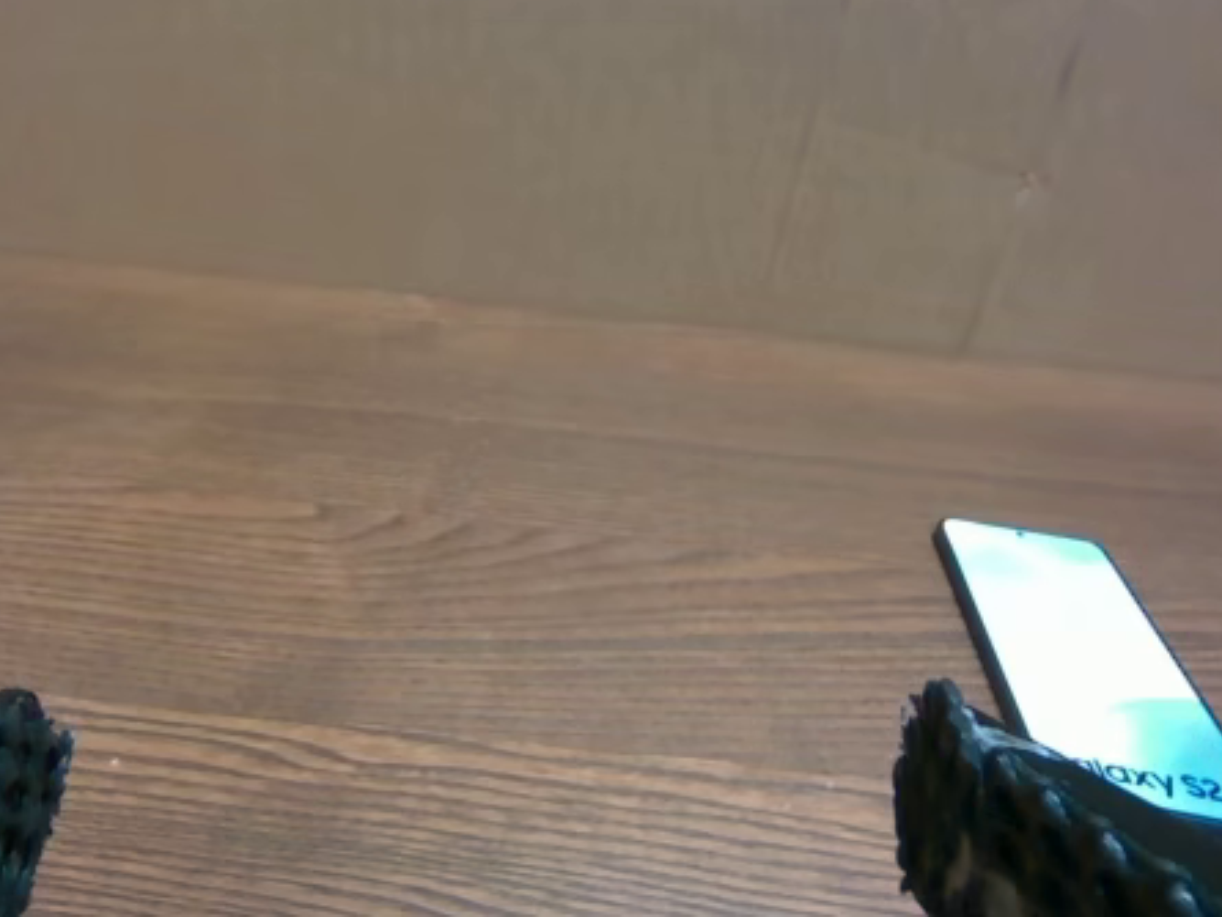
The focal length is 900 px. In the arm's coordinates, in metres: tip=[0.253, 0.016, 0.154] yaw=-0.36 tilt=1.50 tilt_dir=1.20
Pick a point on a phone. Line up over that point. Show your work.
Phone: at (1088, 679)
Spot straight below the gripper: below the picture
Error right in the picture ≈ 0.249 m
Error up in the picture ≈ 0.179 m
Picture right, in the arm's axes = (cos(yaw), sin(yaw)) = (cos(-0.36), sin(-0.36)) = (0.936, -0.352)
Picture up, in the arm's axes = (-sin(yaw), cos(yaw)) = (0.352, 0.936)
Move = error right × picture right + error up × picture up = 0.249 × (0.936, -0.352) + 0.179 × (0.352, 0.936) = (0.296, 0.080) m
Goal = tip + move = (0.253, 0.016) + (0.296, 0.080) = (0.549, 0.096) m
Length of the move = √(0.296² + 0.080²) = 0.307 m
Lined up already (within 0.02 m)? 0.307 ≥ 0.02, so no
